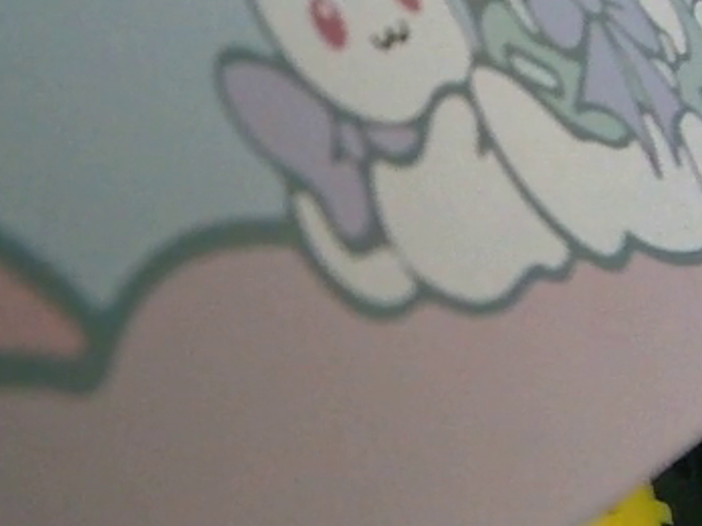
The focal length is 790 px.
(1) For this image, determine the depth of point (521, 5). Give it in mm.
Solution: I'd say 72 millimeters.
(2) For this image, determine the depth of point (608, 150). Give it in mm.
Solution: I'd say 74 millimeters.
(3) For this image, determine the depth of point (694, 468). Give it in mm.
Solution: I'd say 149 millimeters.
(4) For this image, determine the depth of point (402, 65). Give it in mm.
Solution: I'd say 61 millimeters.
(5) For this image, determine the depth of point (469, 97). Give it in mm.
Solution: I'd say 64 millimeters.
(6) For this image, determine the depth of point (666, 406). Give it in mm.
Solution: I'd say 71 millimeters.
